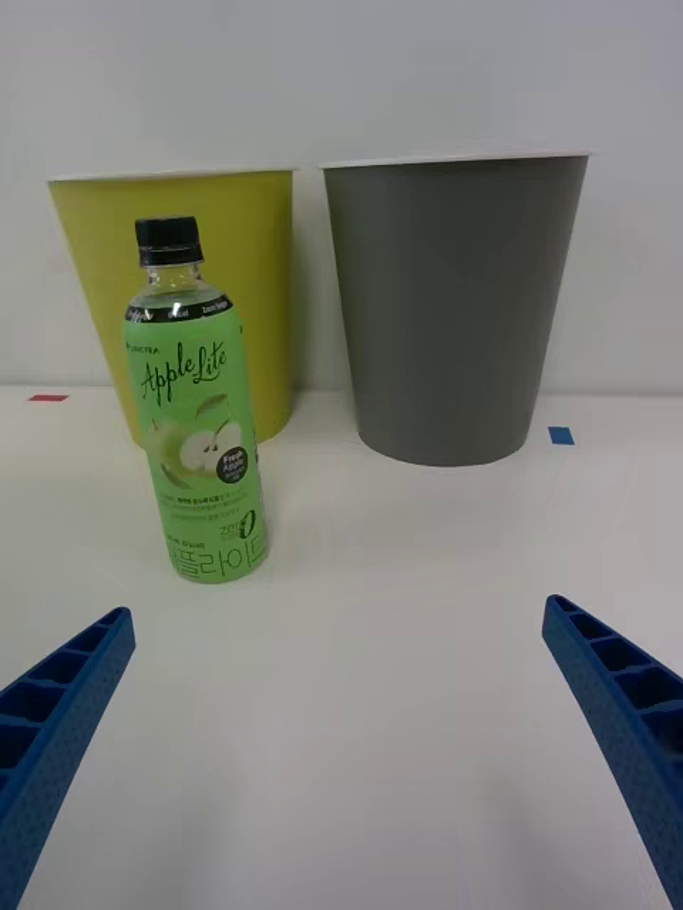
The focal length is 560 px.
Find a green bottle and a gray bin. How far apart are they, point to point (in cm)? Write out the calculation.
Green bottle: at (185, 351), depth ≈ 27.2 cm
Gray bin: at (448, 302), depth ≈ 39.2 cm
Gap in the image plane ≈ 16.2 cm
Depth gap = 39.2 − 27.2 = 12.0 cm
Distance = √(gap in the image plane² + depth gap²) = √(16.2² + 12.0²) = 20.2 cm
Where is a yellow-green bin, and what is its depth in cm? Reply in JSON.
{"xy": [245, 232], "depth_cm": 41.8}
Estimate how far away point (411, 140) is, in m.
0.498
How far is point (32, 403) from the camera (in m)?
0.638
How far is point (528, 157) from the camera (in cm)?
34.1
